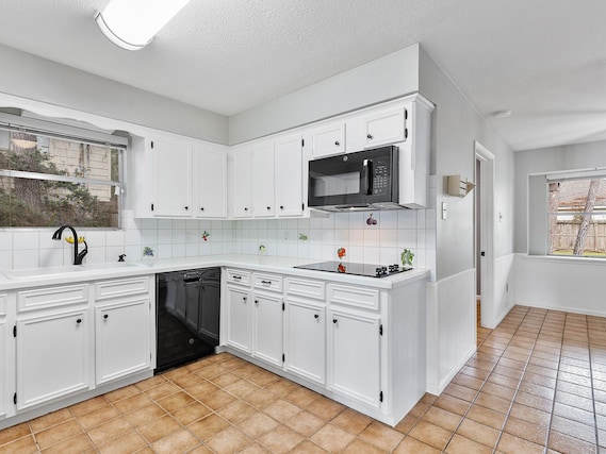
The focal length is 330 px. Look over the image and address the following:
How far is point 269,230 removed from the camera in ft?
12.4

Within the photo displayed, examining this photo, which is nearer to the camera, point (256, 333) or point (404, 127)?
point (404, 127)

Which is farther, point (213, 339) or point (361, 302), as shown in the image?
point (213, 339)

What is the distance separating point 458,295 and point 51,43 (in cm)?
371

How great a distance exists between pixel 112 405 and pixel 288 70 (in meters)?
2.85

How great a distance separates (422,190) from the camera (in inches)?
94.2

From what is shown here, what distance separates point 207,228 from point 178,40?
204 centimetres

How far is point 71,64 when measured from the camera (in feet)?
8.32

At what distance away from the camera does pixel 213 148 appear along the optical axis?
142 inches

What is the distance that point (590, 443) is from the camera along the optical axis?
1.97 meters

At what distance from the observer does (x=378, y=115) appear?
246 centimetres

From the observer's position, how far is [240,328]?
10.0 ft

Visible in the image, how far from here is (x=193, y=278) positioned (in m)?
2.96

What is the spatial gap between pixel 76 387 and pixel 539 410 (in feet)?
10.6

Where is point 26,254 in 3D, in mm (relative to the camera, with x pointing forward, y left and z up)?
(2511, 2154, -216)

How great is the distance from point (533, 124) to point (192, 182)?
3.99 meters

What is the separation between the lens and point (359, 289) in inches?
86.6

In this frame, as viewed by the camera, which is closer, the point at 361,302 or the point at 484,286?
the point at 361,302

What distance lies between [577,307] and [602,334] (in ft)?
3.43

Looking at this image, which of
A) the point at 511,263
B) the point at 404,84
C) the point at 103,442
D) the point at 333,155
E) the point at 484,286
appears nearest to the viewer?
the point at 103,442

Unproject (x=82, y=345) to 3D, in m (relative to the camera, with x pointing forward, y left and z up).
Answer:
(2.30, 1.57, -0.84)

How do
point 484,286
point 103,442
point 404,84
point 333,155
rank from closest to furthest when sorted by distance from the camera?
point 103,442 < point 404,84 < point 333,155 < point 484,286

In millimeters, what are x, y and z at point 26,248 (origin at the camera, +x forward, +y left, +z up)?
(2511, 2154, -166)
